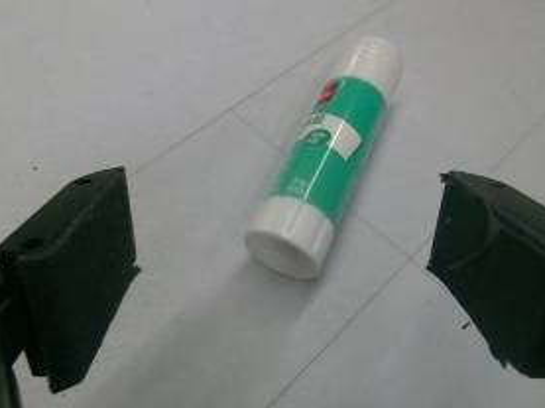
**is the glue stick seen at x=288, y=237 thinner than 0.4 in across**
no

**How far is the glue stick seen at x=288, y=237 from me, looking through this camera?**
The depth is 12.2 cm.

